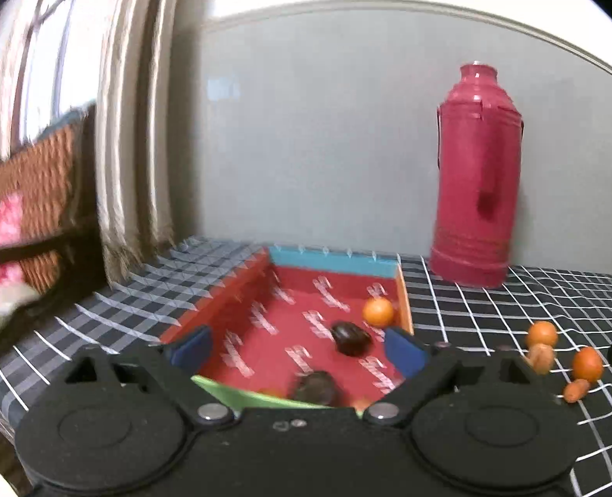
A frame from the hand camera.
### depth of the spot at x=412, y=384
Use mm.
about 69 mm

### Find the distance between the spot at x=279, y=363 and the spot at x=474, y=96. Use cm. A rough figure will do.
about 44 cm

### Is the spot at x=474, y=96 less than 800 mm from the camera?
yep

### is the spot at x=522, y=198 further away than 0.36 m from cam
yep

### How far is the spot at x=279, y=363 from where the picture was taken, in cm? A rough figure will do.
about 24 cm

